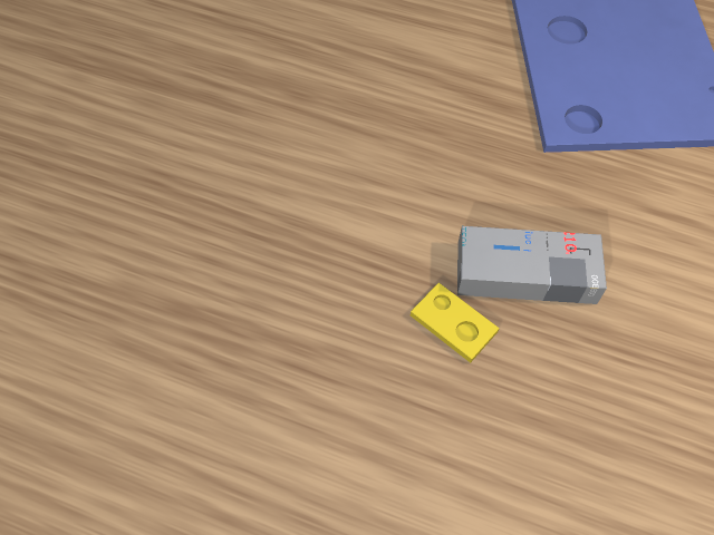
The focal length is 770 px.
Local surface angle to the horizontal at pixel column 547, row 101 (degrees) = 0
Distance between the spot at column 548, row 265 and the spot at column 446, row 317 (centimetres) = 9.1
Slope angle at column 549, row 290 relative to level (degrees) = 89
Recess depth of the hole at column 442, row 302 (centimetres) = 0.5
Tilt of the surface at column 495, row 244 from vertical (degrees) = 90
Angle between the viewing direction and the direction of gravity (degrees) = 30
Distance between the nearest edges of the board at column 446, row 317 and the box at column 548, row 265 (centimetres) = 0.4
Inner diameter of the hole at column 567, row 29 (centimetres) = 4.0
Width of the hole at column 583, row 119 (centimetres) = 3.5
